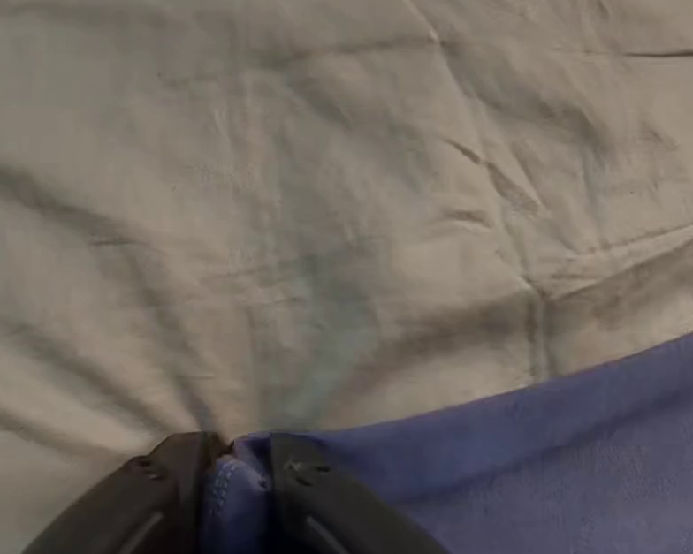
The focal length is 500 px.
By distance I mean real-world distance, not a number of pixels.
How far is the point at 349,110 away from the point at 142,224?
0.180 feet

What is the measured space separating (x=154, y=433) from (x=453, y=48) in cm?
11.8

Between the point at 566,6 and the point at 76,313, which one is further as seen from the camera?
the point at 566,6

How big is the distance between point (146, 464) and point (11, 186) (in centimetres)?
7.0

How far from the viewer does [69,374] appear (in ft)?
0.321

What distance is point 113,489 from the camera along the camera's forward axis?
77 mm

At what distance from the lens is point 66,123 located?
10.1 centimetres

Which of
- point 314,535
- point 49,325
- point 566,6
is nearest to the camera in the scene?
point 314,535

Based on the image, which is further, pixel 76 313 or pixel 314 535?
pixel 76 313

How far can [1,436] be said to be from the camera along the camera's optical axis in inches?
3.63

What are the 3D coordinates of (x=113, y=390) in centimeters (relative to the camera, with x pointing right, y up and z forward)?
(-5.0, -2.6, 10.0)

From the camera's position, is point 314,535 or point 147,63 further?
point 147,63

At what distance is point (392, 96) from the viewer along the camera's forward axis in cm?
11.6

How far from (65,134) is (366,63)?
75 mm

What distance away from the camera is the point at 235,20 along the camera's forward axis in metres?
0.111

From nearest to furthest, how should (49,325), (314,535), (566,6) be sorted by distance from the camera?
(314,535), (49,325), (566,6)

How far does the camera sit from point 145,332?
0.337 feet

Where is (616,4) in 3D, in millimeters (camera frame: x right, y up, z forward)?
(91, 83, 133)

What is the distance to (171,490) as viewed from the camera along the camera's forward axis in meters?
0.080

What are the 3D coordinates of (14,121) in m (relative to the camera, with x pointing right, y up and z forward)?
(-0.080, 0.037, 0.099)

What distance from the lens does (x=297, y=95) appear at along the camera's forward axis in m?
0.114
